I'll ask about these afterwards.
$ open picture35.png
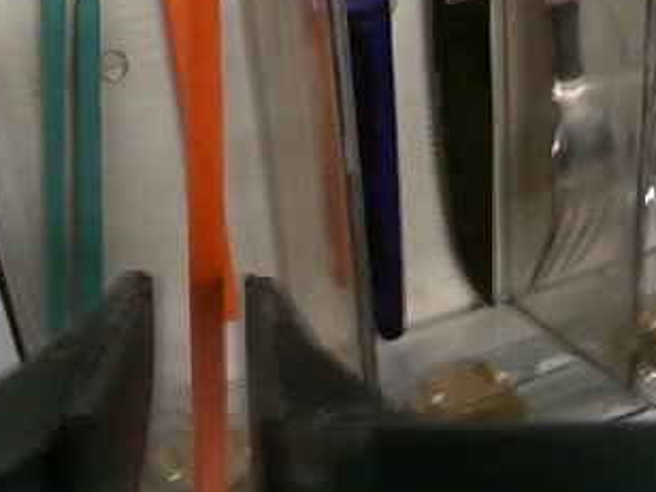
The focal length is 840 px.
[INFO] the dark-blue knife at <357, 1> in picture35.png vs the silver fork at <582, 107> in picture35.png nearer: the dark-blue knife
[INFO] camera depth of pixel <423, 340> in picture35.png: 28.6 centimeters
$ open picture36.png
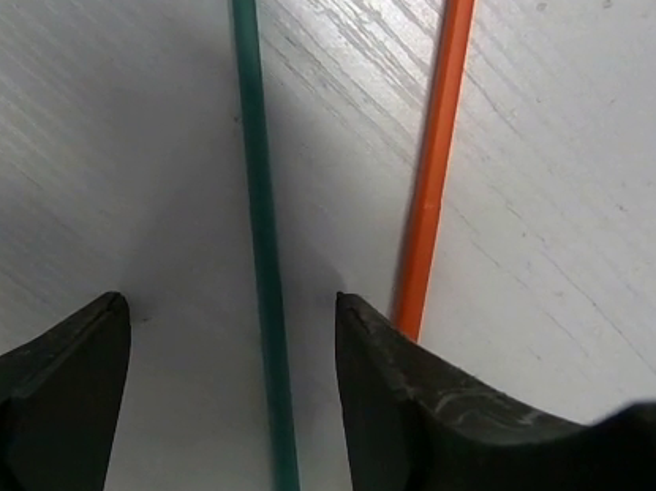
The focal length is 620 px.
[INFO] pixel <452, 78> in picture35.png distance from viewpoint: 25.2 centimeters
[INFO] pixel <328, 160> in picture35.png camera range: 25.0 centimeters
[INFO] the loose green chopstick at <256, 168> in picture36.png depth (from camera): 13.8 centimeters
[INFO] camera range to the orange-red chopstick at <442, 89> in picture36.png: 13.7 centimeters
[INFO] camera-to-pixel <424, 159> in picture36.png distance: 14.3 centimeters
